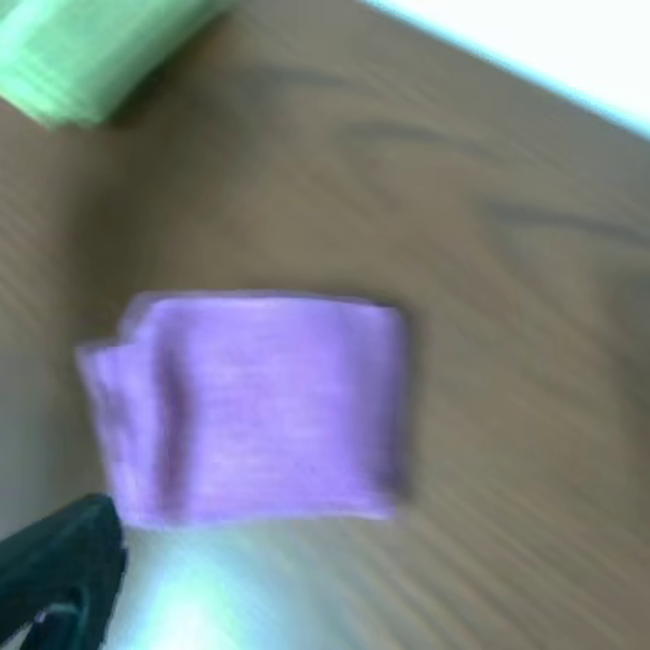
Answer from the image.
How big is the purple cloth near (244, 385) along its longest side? 7.3 inches
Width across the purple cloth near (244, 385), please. 4.6 inches
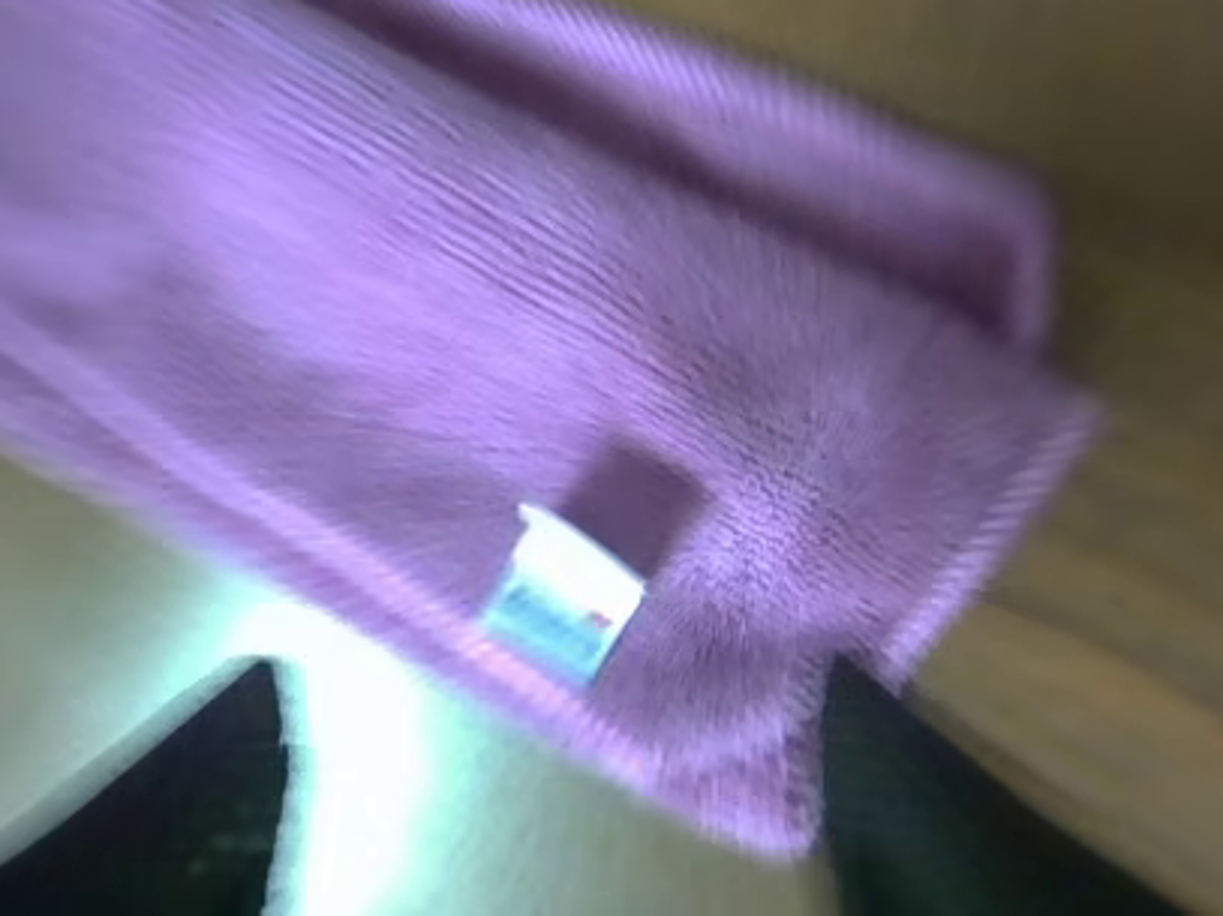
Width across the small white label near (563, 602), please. 0.9 inches
